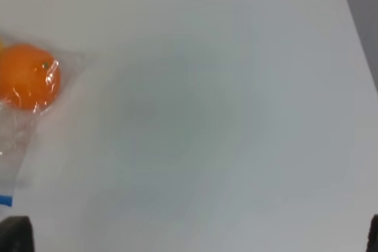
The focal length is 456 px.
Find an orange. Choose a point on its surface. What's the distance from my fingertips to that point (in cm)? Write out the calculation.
Where the fingertips would meet: at (200, 248), depth ≈ 12.0 cm
Orange: at (27, 75), depth ≈ 50.2 cm
Ahead = object depth - fingertip depth = 50.2 - 12.0 = 38.2 cm
Right of the fingertips ≈ -17.4 cm
Down from the fingertips ≈ -9.1 cm
Straight-line distance = √(ahead² + right² + down²) = √(38.2² + (-17.4)² + (-9.1)²) = 43.0 cm
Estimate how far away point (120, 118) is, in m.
0.535
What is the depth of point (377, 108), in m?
0.544
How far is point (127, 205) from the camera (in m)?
0.477
